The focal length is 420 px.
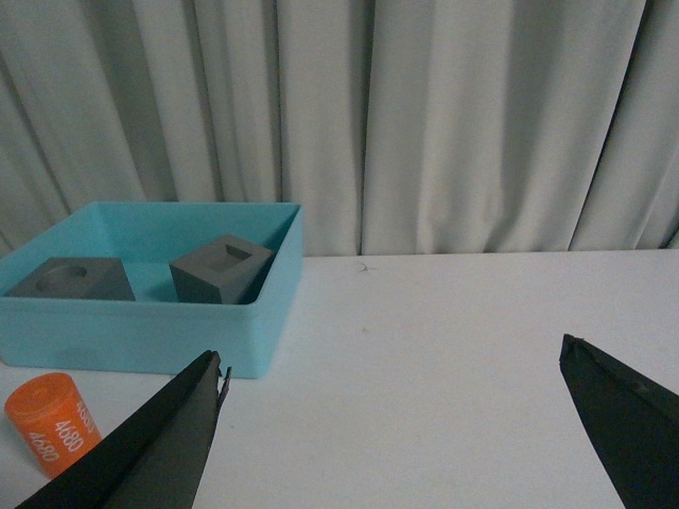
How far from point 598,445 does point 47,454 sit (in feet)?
1.317

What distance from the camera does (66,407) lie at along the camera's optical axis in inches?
12.97

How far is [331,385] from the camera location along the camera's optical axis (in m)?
0.441

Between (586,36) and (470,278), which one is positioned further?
(470,278)

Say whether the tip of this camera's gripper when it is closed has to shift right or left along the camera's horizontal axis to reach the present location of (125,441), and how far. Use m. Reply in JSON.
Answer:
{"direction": "left", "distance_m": 0.044}

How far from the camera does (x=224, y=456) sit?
37.3 centimetres

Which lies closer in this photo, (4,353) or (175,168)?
(4,353)

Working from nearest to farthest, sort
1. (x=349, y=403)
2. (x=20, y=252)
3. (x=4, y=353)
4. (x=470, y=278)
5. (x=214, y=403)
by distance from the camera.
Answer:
(x=214, y=403) < (x=349, y=403) < (x=4, y=353) < (x=20, y=252) < (x=470, y=278)

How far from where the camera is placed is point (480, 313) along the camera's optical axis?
21.16 inches

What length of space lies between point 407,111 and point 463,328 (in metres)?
0.279

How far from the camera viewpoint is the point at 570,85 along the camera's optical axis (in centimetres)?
51.1

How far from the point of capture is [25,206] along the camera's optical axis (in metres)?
0.633

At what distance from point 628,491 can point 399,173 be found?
1.724 feet

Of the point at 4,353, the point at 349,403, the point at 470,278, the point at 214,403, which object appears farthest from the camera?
the point at 470,278

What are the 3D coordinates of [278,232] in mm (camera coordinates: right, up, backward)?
(-89, 39, -611)

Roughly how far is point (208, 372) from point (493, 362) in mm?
432

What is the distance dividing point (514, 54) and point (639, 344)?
0.373 meters

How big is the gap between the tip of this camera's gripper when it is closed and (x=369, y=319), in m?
0.435

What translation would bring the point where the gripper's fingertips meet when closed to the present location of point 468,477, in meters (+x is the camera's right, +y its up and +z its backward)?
(0.100, -0.161, -0.252)

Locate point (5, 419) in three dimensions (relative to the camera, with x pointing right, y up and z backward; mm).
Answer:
(-330, -158, -413)

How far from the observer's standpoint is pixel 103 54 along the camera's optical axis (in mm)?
527

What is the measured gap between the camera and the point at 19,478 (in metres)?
0.358

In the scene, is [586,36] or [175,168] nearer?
[586,36]

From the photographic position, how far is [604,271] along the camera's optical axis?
2.001 ft

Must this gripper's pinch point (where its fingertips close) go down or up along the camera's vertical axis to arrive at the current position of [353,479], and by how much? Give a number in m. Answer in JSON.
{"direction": "down", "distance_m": 0.162}

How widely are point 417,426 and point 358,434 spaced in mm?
57

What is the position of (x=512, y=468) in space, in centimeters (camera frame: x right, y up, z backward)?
(14.7, -17.8, -35.8)
